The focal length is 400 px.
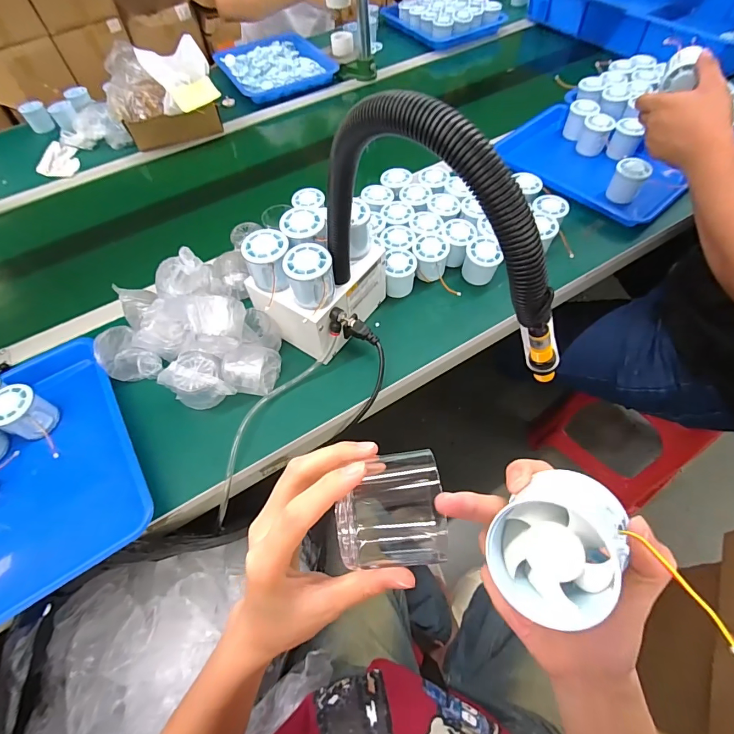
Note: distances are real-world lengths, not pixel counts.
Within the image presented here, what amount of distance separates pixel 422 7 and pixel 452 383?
44.76 inches

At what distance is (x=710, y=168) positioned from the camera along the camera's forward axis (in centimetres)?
52.1

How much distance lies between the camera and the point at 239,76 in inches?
43.30

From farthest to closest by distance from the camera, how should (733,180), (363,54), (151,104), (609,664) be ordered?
1. (363,54)
2. (151,104)
3. (733,180)
4. (609,664)

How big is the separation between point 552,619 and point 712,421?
2.717 feet

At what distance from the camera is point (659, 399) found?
77.7cm

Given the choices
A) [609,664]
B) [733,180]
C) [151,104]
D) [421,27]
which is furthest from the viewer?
[421,27]

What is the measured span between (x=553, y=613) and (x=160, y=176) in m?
1.24

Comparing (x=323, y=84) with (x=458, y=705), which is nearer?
(x=458, y=705)

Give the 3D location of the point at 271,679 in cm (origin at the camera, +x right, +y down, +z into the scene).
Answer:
(-11.9, 38.9, 50.2)

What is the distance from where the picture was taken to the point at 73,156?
96.8 cm

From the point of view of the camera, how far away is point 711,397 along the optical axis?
0.73 meters

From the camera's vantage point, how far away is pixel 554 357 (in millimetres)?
355

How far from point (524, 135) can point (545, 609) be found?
3.429 ft

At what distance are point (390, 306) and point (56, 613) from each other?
0.60 m

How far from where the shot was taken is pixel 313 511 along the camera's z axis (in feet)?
0.65

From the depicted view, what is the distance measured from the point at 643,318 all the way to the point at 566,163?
0.38m

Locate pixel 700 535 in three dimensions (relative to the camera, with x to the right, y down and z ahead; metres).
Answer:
(0.957, 0.483, 1.160)

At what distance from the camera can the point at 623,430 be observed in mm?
1401

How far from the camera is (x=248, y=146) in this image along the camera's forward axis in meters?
1.48

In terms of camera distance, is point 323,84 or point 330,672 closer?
point 330,672

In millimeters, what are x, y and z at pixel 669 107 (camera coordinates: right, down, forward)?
(413, -353, 551)

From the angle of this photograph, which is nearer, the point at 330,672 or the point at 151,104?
the point at 330,672
